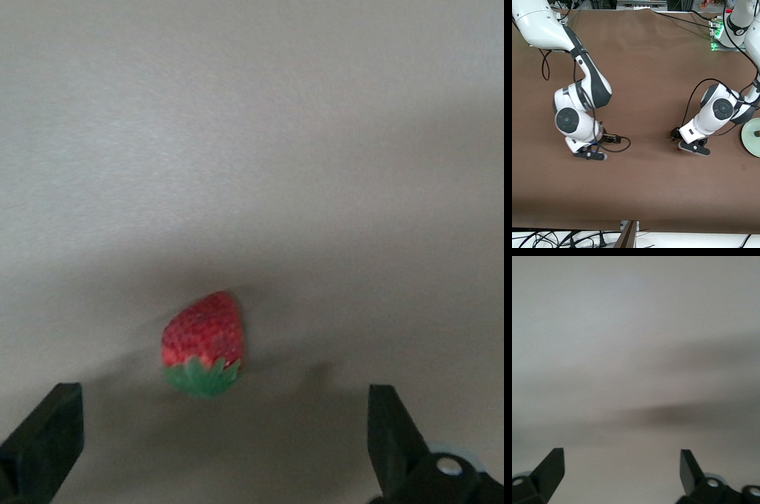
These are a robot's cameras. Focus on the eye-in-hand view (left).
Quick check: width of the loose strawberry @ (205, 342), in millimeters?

31mm.

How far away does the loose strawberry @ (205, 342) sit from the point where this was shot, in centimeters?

17cm.

